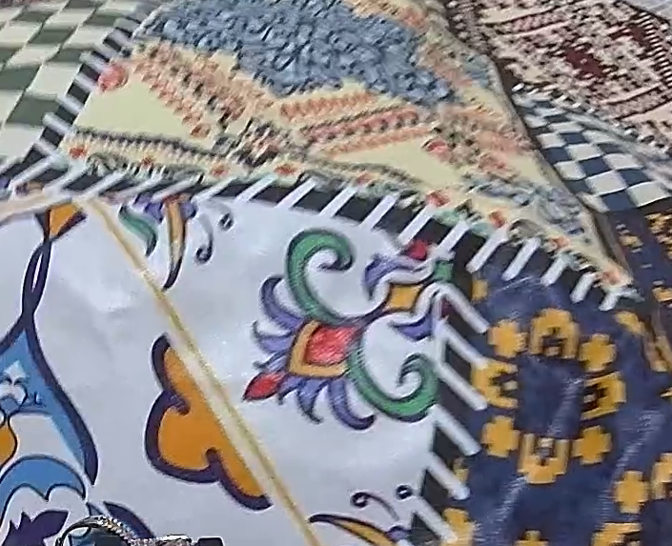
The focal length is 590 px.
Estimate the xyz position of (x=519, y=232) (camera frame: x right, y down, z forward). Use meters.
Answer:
(0.050, -0.013, 0.154)

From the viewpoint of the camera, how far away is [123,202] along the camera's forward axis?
139 millimetres

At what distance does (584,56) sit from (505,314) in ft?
1.171

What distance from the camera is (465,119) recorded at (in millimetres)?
230

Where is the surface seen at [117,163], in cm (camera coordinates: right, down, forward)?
(-5.6, -3.1, 15.0)

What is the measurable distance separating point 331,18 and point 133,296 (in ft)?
0.624

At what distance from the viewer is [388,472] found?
0.123m

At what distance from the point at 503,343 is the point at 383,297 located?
0.105ft

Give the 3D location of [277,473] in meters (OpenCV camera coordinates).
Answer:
(-0.012, 0.042, 0.121)

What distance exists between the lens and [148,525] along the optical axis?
0.114m

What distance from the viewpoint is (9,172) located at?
5.56 inches

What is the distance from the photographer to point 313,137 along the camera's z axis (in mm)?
171

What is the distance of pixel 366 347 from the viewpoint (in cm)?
13.3

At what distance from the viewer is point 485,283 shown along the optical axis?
147 mm

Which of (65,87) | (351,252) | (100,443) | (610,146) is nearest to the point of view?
(100,443)

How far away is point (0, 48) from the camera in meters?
0.176

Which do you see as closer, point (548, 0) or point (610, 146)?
point (610, 146)

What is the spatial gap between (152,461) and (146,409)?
0.012 m

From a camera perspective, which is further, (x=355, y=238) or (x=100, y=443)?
(x=355, y=238)

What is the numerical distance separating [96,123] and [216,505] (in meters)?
0.111

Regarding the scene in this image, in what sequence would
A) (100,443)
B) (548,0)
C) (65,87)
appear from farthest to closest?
(548,0), (65,87), (100,443)

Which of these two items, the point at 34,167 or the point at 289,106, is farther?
the point at 289,106
